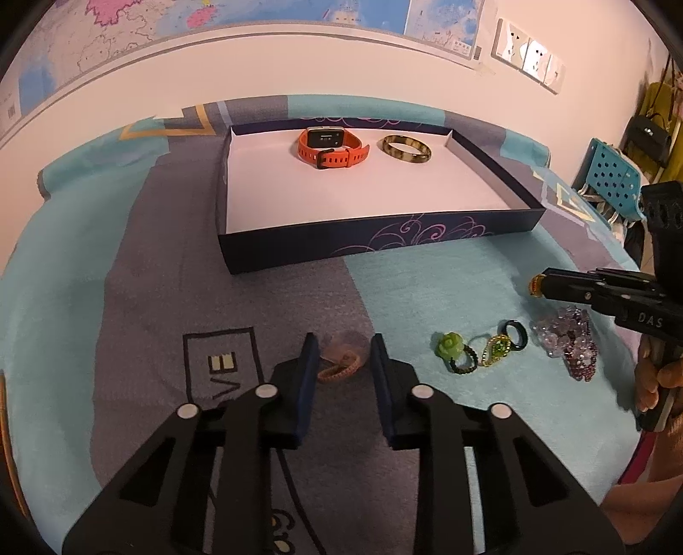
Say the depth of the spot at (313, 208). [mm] Roughly 196 millimetres.
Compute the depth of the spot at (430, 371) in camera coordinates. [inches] Maybe 5.0 inches.
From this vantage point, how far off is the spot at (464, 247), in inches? The depth is 7.6 inches.
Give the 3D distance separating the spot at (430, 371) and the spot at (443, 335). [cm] About 2.4 centimetres apart.
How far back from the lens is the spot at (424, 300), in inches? I'd say 6.1 inches.
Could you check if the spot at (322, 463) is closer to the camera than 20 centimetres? yes
